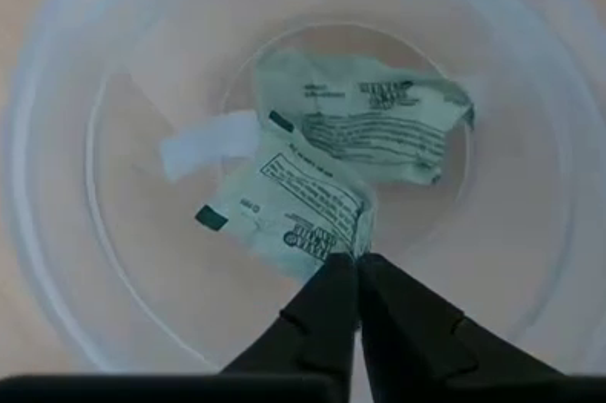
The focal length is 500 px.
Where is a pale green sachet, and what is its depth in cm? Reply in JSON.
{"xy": [375, 111], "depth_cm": 11.4}
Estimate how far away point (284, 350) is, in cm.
6.4
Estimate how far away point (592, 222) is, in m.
0.120
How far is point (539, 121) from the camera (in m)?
0.114
